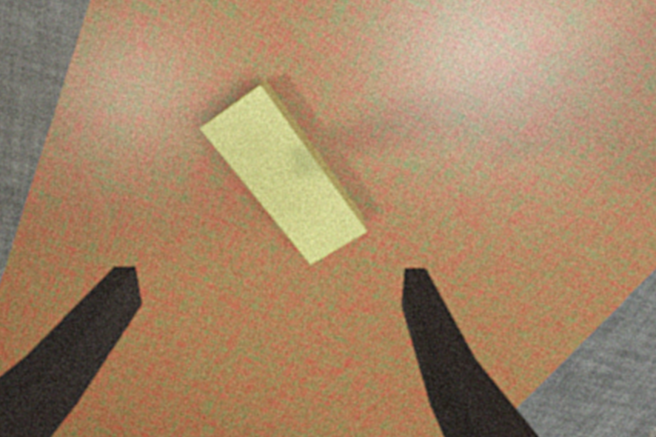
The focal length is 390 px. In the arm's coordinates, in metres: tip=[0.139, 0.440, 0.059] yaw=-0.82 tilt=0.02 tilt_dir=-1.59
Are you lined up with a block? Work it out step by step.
Block: pixel (285, 173)
Going straight down, the gripper lands at: (289, 180)
Error right in the picture ≈ -0.002 m
Error up in the picture ≈ 0.003 m
Picture right, in the arm's axes = (cos(yaw), sin(yaw)) = (cos(-0.82), sin(-0.82)) = (0.682, -0.731)
Picture up, in the arm's axes = (-sin(yaw), cos(yaw)) = (0.731, 0.682)
Move = error right * picture right + error up * picture up = -0.002 * (0.682, -0.731) + 0.003 * (0.731, 0.682) = (0.001, 0.004) m
Target = tip + move = (0.139, 0.440) + (0.001, 0.004) = (0.140, 0.444) m
Distance to move = sqrt(0.001^2 + 0.004^2) = 0.004 m
Lined up (within 0.02 m)? 0.004 < 0.02, so yes
